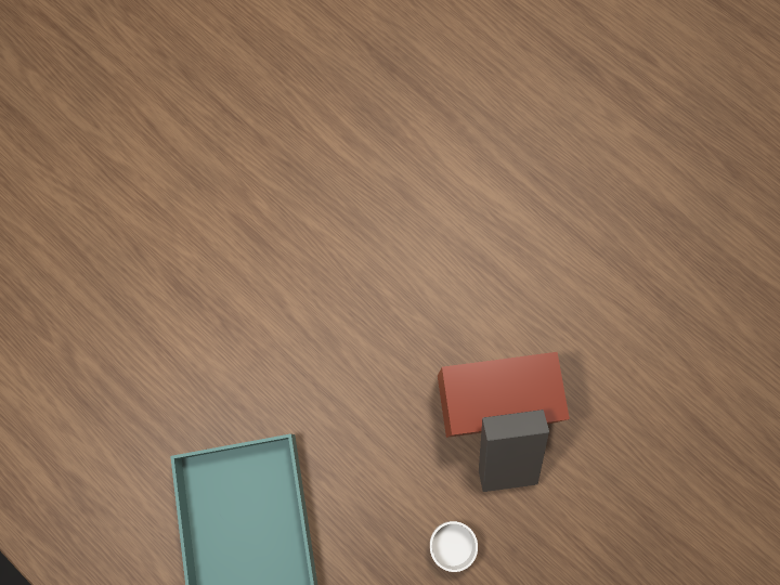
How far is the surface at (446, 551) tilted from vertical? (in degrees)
90°.
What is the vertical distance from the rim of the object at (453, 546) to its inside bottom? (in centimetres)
1.5 centimeters.
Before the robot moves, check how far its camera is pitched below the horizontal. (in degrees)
77°.
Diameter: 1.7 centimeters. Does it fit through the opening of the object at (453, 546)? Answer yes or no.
Yes.
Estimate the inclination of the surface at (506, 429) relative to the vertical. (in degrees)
64°.
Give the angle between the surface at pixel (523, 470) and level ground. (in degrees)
64°.
